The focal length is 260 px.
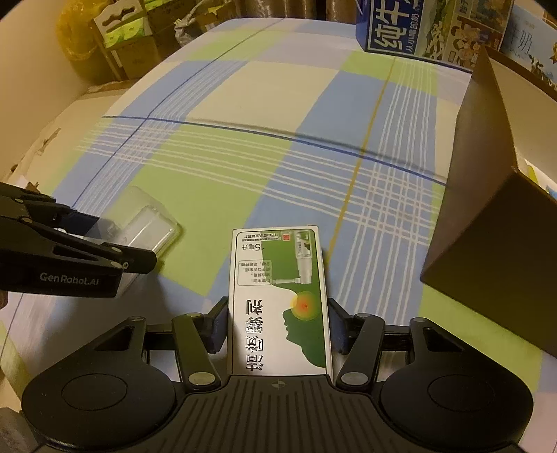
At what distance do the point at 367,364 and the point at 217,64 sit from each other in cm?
46.1

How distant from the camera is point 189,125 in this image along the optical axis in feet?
0.919

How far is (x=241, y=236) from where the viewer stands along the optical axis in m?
0.148

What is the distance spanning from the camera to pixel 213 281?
0.610 feet

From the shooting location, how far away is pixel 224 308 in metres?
0.122

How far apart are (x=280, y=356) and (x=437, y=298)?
0.414 ft

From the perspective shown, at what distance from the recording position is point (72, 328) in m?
0.172

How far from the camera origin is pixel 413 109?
264 millimetres

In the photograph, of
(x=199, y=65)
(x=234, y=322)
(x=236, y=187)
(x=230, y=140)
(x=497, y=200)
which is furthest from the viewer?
(x=199, y=65)

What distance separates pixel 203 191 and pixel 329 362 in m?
0.180

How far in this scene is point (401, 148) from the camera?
233mm

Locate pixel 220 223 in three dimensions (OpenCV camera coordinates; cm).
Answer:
(-4.7, -1.5, 21.0)

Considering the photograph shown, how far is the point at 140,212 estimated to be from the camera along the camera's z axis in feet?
0.731

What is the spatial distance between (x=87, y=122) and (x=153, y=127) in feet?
3.324

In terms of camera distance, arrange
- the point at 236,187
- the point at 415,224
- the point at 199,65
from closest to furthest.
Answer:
the point at 415,224
the point at 236,187
the point at 199,65

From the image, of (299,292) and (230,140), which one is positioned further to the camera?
(230,140)

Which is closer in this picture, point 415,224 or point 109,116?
point 415,224

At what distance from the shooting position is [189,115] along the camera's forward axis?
11.44 inches

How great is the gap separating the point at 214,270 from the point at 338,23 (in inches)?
23.82

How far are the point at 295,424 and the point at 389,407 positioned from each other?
21 millimetres

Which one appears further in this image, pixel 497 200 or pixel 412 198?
pixel 412 198

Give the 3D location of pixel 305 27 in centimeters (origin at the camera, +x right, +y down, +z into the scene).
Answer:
(6.0, -46.4, 42.3)

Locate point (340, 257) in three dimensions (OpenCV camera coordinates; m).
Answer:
(0.046, 0.012, 0.187)
